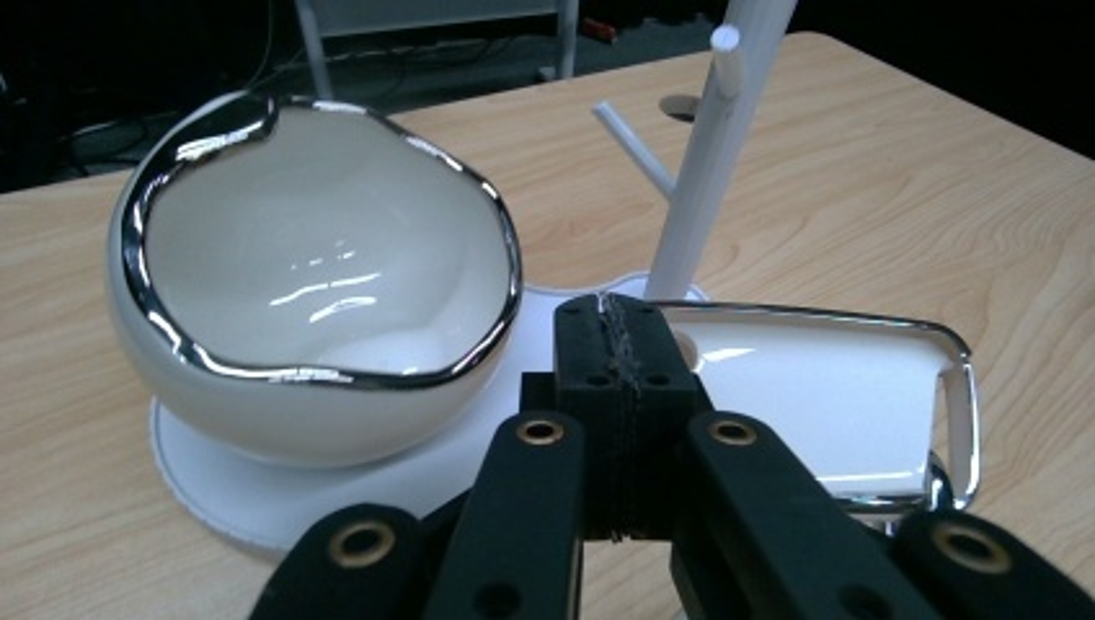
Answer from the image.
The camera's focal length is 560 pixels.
Do you know how wide the bowl near x=313, y=251 is? Round it. Reply in plain English.
=> 12 centimeters
Can you tell how far the bowl near x=313, y=251 is from the camera? Round it. Reply in plain English.
=> I'd estimate 24 centimeters.
